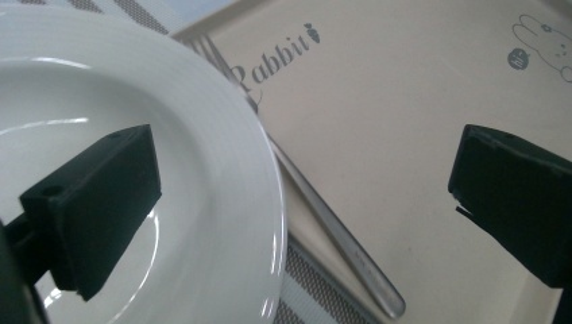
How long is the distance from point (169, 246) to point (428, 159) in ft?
0.54

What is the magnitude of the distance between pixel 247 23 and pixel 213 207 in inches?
5.78

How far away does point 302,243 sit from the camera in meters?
0.16

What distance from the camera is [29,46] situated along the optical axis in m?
0.14

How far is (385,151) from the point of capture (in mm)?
191

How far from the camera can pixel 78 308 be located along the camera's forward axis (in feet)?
0.40

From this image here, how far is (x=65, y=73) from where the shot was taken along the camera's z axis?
14.5cm

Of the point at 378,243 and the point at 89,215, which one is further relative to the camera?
the point at 378,243

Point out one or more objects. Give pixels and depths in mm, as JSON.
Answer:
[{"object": "fork", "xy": [337, 228], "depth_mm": 162}, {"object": "plate", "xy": [203, 168], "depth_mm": 140}]

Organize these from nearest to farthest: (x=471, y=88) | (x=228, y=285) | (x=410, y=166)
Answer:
(x=228, y=285) < (x=410, y=166) < (x=471, y=88)

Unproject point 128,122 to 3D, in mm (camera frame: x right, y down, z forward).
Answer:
(-83, -21, 154)

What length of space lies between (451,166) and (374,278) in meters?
0.10

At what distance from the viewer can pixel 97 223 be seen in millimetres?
62

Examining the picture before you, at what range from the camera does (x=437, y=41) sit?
9.67 inches

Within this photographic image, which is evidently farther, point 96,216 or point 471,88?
point 471,88

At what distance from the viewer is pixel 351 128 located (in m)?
0.19

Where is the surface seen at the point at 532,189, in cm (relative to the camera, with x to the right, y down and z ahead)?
(5.5, 0.6, 6.5)

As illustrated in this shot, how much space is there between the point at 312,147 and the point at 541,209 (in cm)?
12.7
